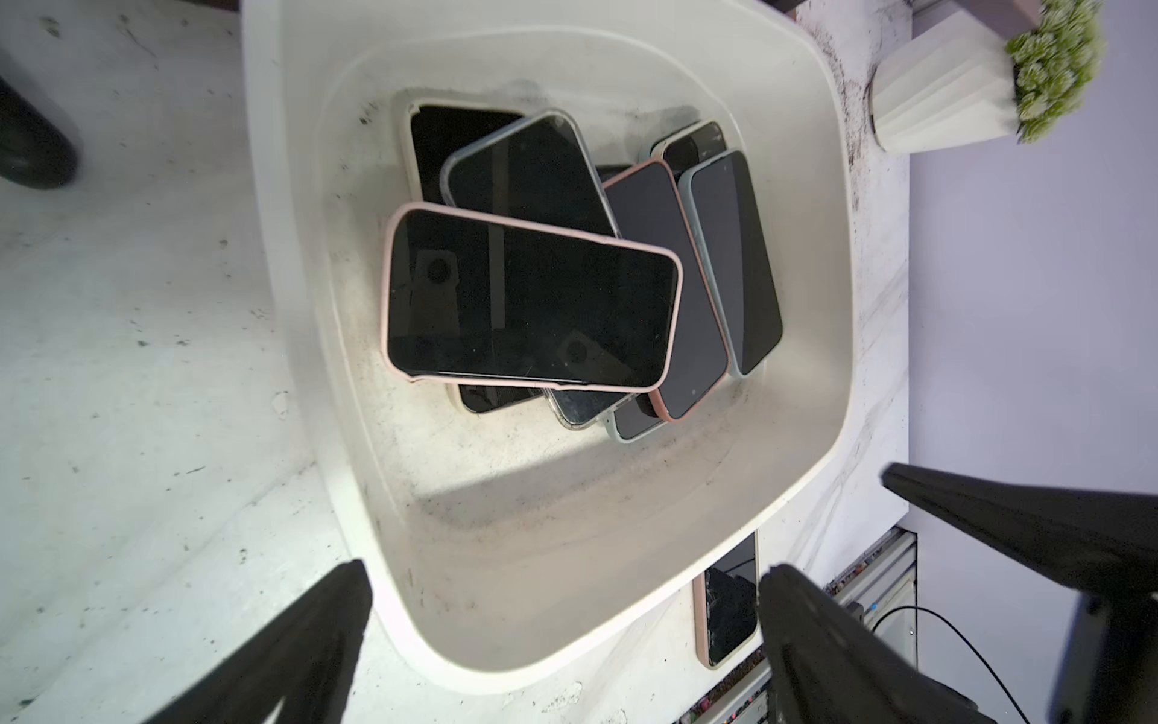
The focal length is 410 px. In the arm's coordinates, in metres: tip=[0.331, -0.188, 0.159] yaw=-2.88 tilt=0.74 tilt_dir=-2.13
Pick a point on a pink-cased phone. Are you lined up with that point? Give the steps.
Pink-cased phone: pixel (529, 297)
Spot straight below the gripper: (421, 464)
Gap right in the picture ≈ 0.044 m
Gap up in the picture ≈ 0.080 m
Picture right, in the arm's axes = (cos(yaw), sin(yaw)) = (cos(-2.88), sin(-2.88)) = (-0.966, -0.259)
Picture up, in the arm's axes = (-sin(yaw), cos(yaw)) = (0.259, -0.966)
Move = gap right * picture right + gap up * picture up = 0.044 * (-0.966, -0.259) + 0.080 * (0.259, -0.966) = (-0.022, -0.089) m
Target = tip + move = (0.331, -0.188) + (-0.022, -0.089) = (0.309, -0.277) m
Length of the move = sqrt((-0.022)^2 + (-0.089)^2) = 0.092 m
Lined up (within 0.02 m)? 0.092 >= 0.02, so no
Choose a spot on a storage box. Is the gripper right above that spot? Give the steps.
Storage box: pixel (502, 514)
Spot straight below the gripper: (421, 464)
Gap right in the picture ≈ 0.046 m
Gap up in the picture ≈ -0.034 m
Picture right, in the arm's axes = (cos(yaw), sin(yaw)) = (cos(-2.88), sin(-2.88)) = (-0.966, -0.259)
Picture up, in the arm's axes = (-sin(yaw), cos(yaw)) = (0.259, -0.966)
Move = gap right * picture right + gap up * picture up = 0.046 * (-0.966, -0.259) + (-0.034) * (0.259, -0.966) = (-0.053, 0.021) m
Target = tip + move = (0.331, -0.188) + (-0.053, 0.021) = (0.278, -0.167) m
Length of the move = sqrt((-0.053)^2 + 0.021^2) = 0.057 m
Lined up (within 0.02 m)? 0.057 >= 0.02, so no
